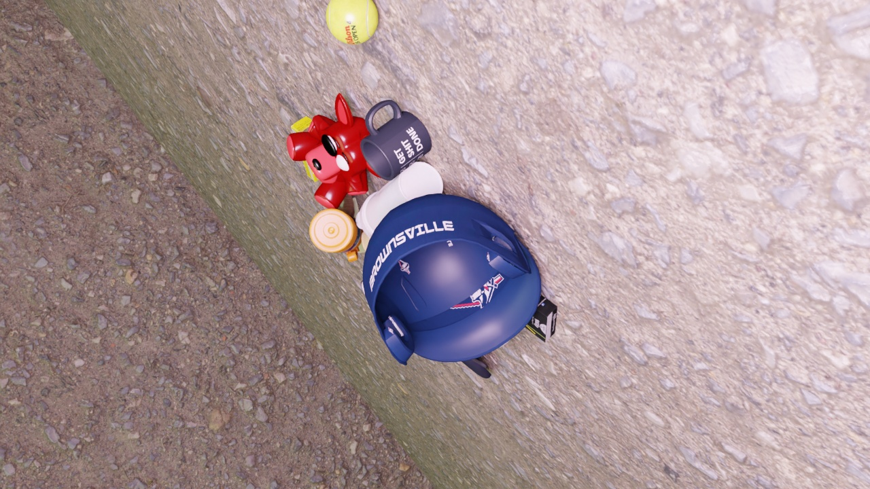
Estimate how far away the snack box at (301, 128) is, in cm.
126.0
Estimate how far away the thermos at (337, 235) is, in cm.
117.6
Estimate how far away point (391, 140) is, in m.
0.86
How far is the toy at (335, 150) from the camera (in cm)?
106.5
